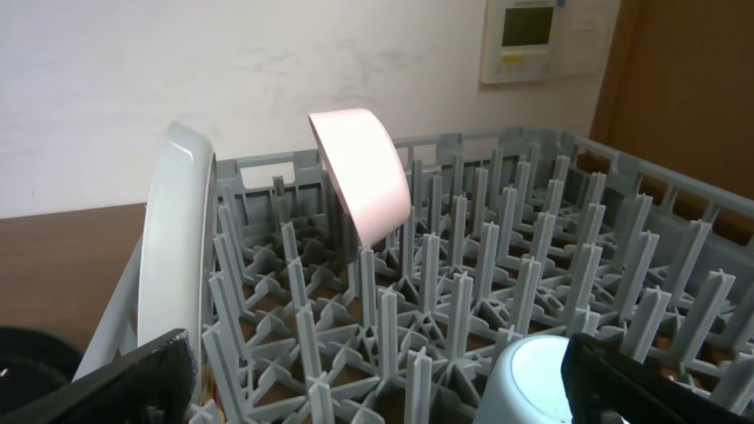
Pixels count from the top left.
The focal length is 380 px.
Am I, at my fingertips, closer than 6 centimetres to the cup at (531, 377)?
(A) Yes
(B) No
B
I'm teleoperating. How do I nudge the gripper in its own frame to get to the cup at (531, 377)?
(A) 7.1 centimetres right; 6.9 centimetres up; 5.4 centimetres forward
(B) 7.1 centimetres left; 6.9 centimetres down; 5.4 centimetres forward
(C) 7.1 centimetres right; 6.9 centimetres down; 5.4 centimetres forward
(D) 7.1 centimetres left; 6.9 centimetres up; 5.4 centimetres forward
C
